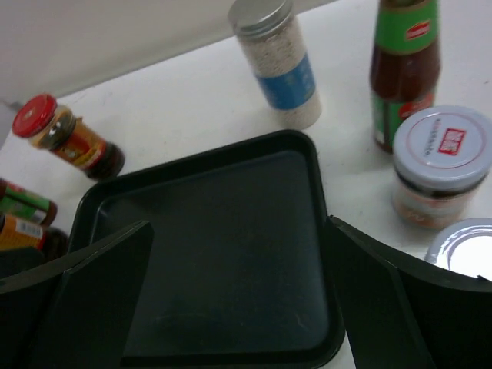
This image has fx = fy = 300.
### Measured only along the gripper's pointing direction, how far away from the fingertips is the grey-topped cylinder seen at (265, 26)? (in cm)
19 centimeters

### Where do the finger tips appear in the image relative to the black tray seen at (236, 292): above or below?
Above

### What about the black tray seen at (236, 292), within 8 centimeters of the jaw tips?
No

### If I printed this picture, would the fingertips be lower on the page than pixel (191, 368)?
No

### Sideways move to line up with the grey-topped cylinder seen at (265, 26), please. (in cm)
Right by 2 centimeters

